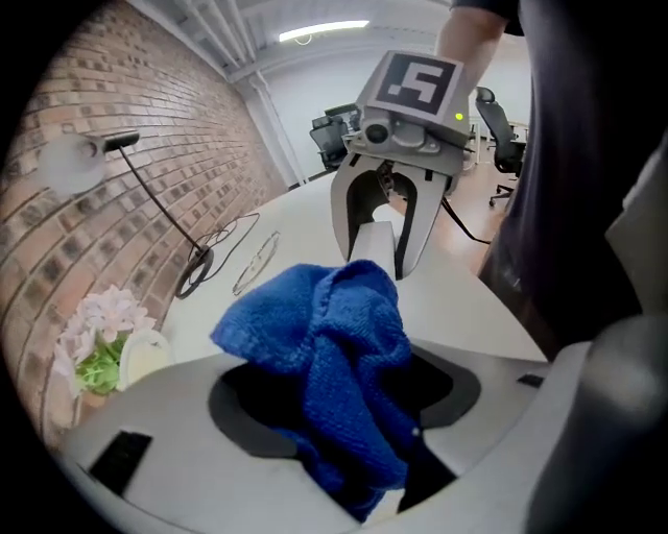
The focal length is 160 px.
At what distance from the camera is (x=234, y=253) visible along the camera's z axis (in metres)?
0.333

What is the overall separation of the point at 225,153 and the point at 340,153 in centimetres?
196.9

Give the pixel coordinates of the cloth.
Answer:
[336,345]

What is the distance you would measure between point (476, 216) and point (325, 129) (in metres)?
2.516

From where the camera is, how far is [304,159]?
291.3 cm

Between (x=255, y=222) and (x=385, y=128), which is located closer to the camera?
(x=385, y=128)

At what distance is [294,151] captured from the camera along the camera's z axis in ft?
9.030

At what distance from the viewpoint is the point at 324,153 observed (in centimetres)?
223.5

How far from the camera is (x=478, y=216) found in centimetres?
140.4

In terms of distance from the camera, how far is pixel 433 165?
0.353 feet

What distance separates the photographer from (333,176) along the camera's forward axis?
502 millimetres

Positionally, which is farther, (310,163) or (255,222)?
(310,163)

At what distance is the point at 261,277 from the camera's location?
0.775 feet

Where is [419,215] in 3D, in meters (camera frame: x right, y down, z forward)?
(0.056, -0.035, 0.114)

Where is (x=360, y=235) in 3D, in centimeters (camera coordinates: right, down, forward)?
(1.3, -2.3, 14.6)

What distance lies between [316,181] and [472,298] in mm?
549

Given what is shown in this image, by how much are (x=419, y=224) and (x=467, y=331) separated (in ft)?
0.327

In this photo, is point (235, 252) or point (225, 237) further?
point (225, 237)
